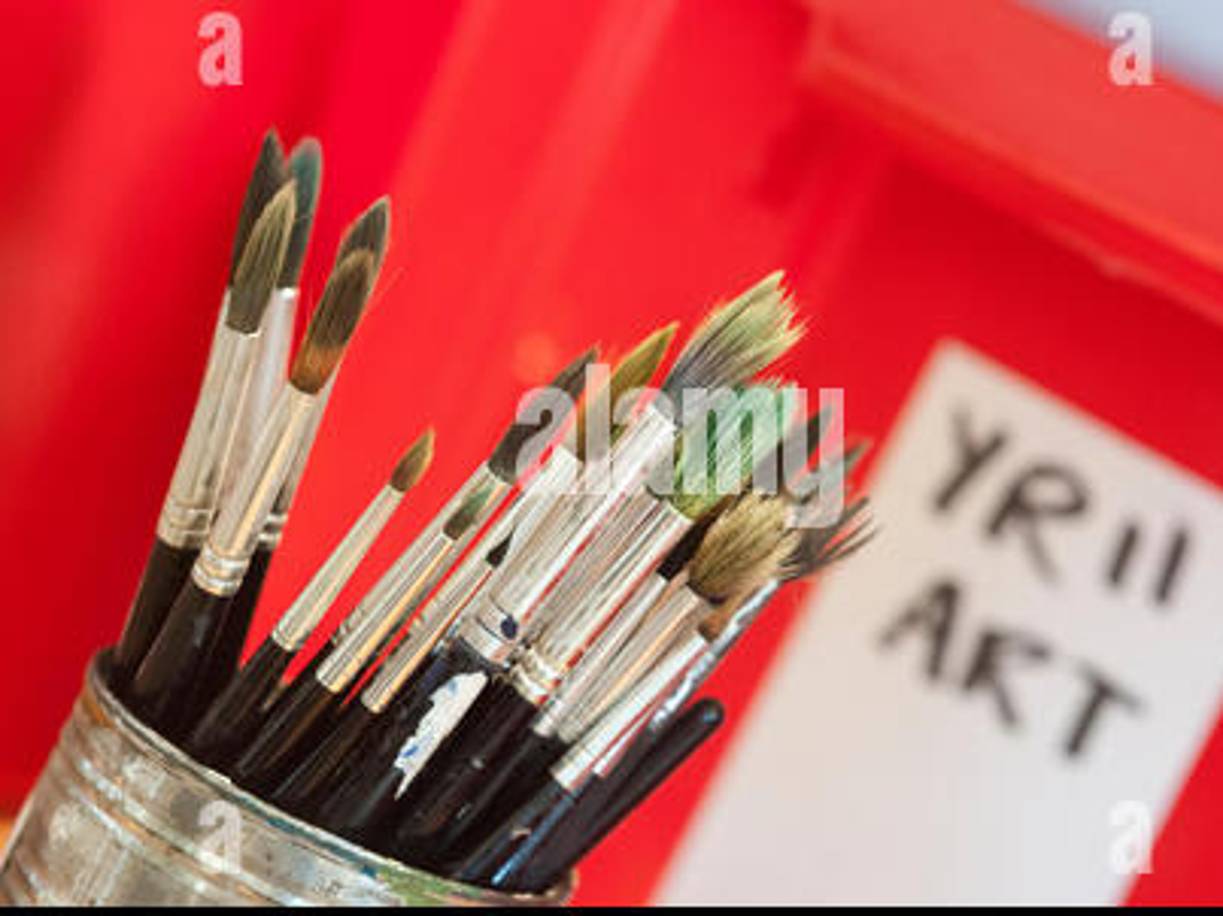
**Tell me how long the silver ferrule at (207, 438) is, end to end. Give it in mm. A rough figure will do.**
37 millimeters

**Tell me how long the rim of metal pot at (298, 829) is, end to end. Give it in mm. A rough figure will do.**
73 millimeters

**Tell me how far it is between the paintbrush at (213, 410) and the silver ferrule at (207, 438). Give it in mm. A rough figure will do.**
4 millimeters

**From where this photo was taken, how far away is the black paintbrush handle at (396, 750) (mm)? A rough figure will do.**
387 millimeters

